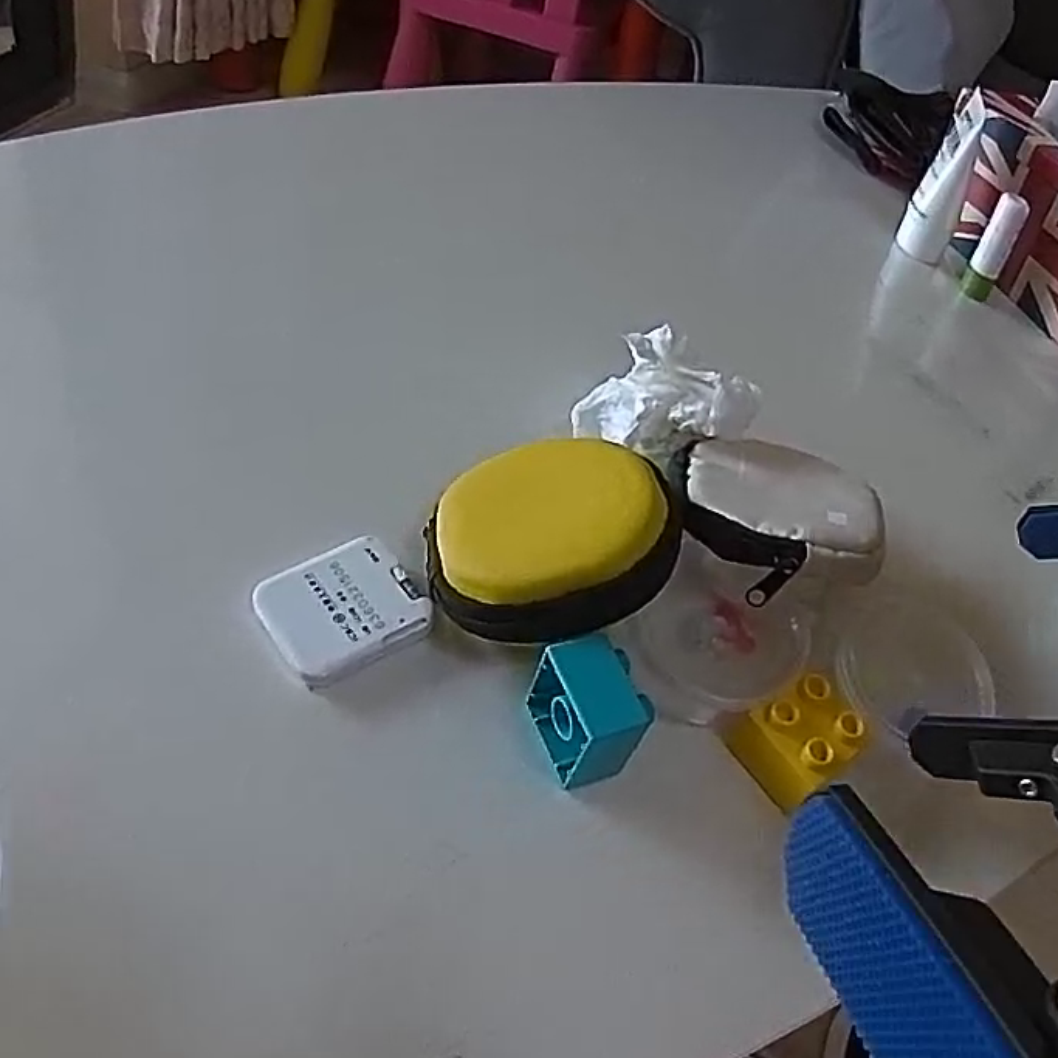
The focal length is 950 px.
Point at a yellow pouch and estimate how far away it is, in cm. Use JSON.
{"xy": [550, 542], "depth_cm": 27.0}
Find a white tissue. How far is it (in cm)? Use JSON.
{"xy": [662, 403], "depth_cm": 33.8}
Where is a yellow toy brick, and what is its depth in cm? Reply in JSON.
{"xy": [800, 738], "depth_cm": 26.1}
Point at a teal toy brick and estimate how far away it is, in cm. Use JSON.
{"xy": [594, 717], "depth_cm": 24.8}
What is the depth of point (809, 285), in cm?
45.5
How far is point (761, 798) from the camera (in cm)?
27.0
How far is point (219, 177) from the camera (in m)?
0.470
